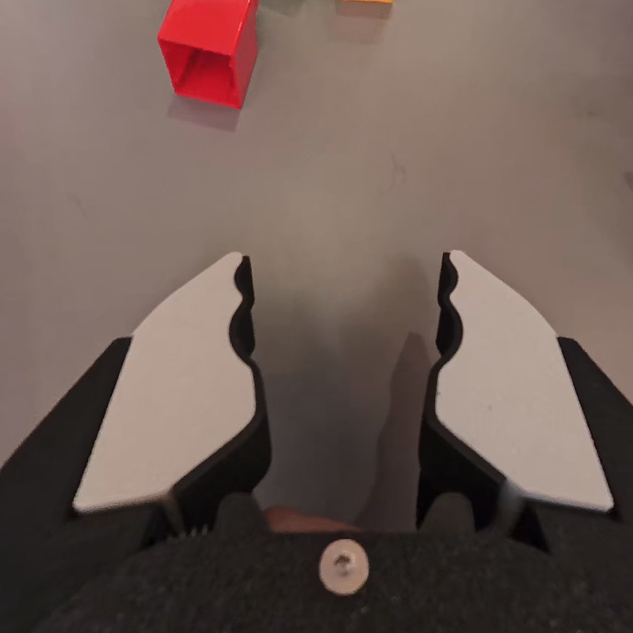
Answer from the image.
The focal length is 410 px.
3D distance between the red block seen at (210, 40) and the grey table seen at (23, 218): 4.1 in
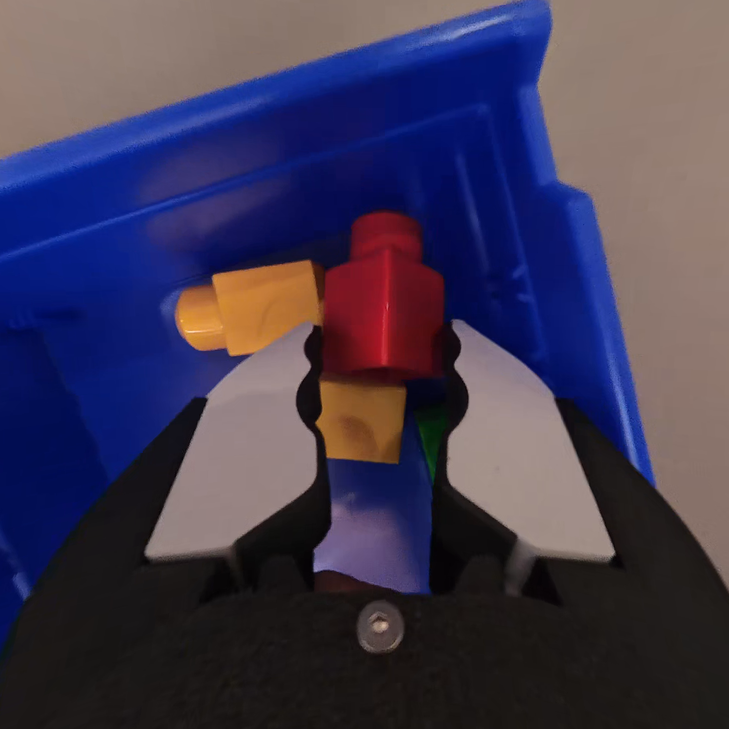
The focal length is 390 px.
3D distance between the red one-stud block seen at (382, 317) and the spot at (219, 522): 2.8 in
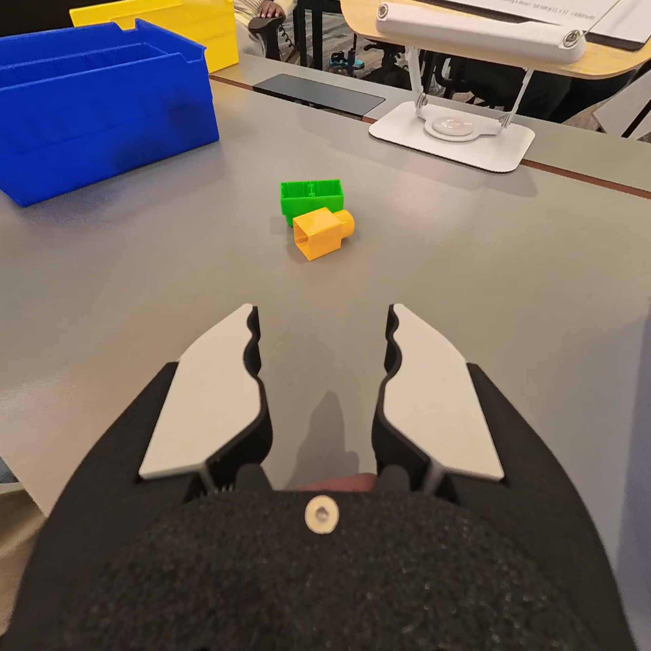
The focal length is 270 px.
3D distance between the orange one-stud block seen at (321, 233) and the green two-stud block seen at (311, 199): 1.7 in
